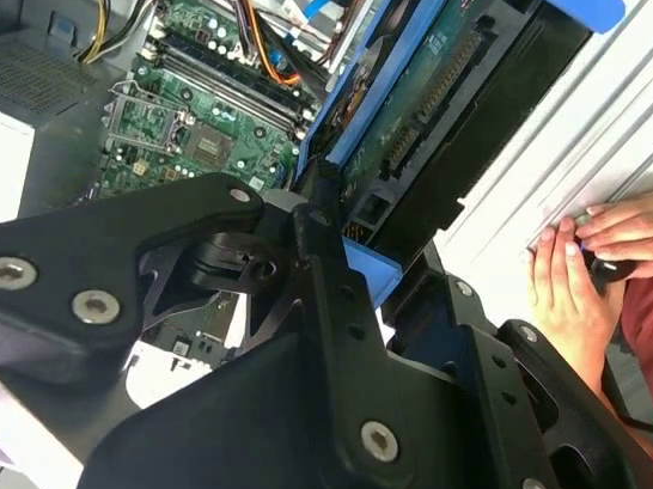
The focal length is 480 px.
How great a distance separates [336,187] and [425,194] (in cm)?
3.4

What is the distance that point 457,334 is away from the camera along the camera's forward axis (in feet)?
0.355

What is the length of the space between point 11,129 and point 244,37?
0.177 metres

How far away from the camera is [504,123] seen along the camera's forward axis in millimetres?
108

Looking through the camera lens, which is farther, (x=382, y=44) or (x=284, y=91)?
(x=284, y=91)

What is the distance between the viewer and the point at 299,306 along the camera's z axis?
0.095 m

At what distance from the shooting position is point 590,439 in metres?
0.097

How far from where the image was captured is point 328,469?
65 mm

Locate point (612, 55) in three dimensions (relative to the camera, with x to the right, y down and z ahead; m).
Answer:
(0.261, -0.172, 0.418)

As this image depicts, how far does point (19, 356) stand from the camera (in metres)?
0.065

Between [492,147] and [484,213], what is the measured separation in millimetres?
425

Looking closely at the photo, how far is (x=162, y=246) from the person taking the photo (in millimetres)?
90

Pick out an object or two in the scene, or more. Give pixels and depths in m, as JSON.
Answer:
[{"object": "disk", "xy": [432, 104], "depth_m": 0.113}]

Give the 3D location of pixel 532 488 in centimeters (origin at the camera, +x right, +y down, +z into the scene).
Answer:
(3.1, 3.7, 7.1)

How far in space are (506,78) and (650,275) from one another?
19.58 inches

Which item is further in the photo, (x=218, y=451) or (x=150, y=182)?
(x=150, y=182)

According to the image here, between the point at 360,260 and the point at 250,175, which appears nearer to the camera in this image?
the point at 360,260

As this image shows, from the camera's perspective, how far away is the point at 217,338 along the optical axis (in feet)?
1.504
